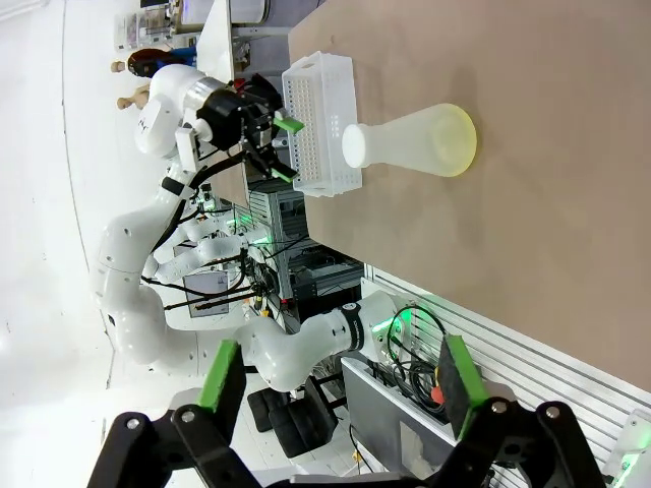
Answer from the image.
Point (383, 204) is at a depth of 68.8 centimeters.
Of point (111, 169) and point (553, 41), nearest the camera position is point (553, 41).
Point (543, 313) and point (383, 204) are 36.4 centimeters apart.
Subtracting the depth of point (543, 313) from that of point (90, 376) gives 315.4 centimeters.
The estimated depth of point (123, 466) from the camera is 8.1 centimeters.
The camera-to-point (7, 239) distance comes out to 320.1 centimeters.
